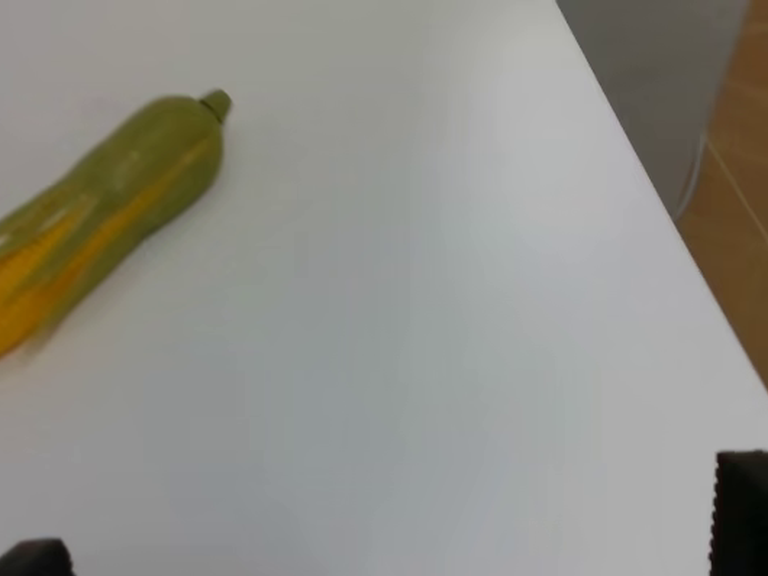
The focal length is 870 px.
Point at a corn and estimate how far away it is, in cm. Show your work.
Location: (81, 233)
Edge pixels: (51, 186), (119, 262)
Size in the image = sqrt((119 - 51)^2 + (262 - 186)^2) = 102 px
True size: about 4.9 cm
Depth = focal length * true size / size in the image = 870 * 4.9 / 102 = 41.8 cm
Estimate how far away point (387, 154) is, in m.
0.493
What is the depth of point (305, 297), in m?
0.442
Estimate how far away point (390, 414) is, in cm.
40.4
